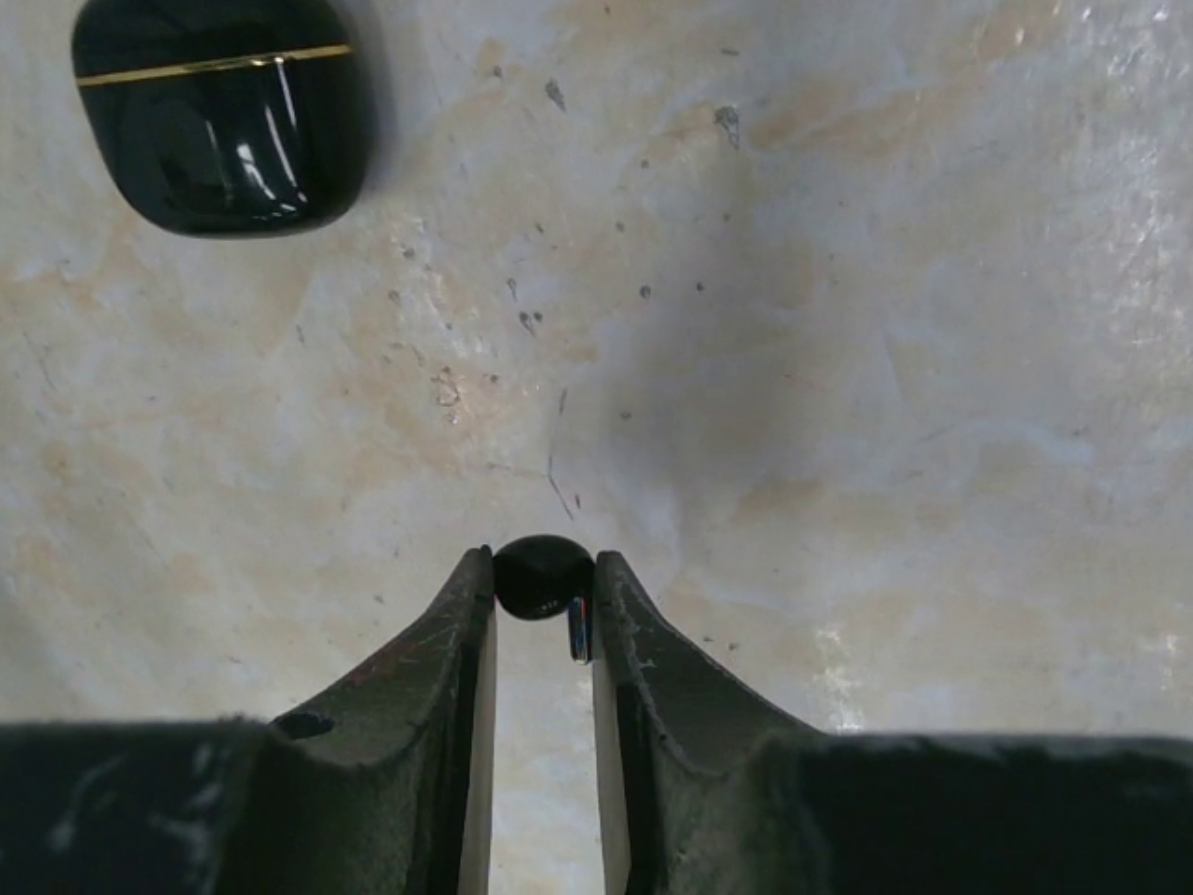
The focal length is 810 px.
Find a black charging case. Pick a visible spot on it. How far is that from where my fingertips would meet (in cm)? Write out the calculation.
Where the fingertips would meet: at (551, 564), depth ≈ 14.9 cm
Black charging case: at (224, 88), depth ≈ 13.2 cm
Ahead = object depth − fingertip depth = 13.2 − 14.9 = -1.7 cm
Right of the fingertips ≈ -5.4 cm
Down from the fingertips ≈ -8.1 cm
Total distance = √(ahead² + right² + down²) = √((-1.7)² + (-5.4)² + (-8.1)²) = 9.9 cm
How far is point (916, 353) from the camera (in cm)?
13.7
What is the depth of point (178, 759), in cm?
3.2
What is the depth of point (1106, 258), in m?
0.121
